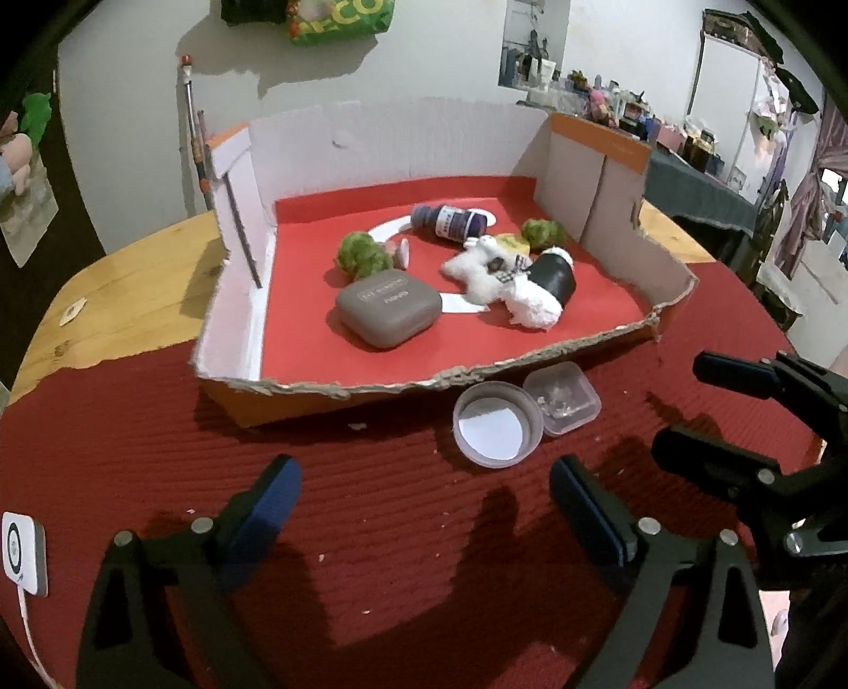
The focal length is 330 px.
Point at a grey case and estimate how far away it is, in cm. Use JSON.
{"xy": [388, 313], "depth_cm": 15.8}
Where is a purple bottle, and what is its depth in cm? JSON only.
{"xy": [451, 222], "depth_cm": 22.6}
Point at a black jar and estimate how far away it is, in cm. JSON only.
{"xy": [554, 275], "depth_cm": 17.8}
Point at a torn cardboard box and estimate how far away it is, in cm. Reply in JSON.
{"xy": [329, 390], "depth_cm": 10.6}
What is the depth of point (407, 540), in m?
0.12
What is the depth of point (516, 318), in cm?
17.7
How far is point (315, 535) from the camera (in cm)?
11.6
